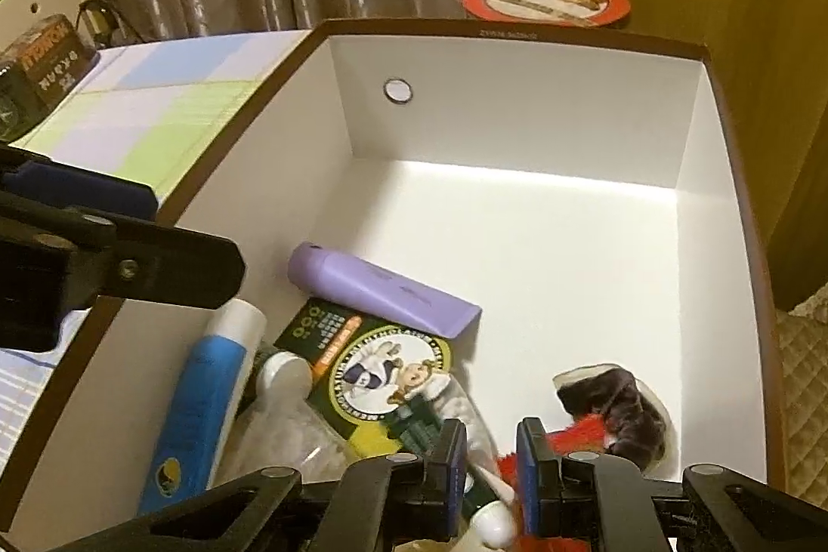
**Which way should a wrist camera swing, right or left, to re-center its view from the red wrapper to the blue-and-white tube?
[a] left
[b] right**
a

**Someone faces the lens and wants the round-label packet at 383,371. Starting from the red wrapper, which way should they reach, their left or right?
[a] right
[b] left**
a

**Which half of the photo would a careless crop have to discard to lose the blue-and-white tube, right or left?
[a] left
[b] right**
a

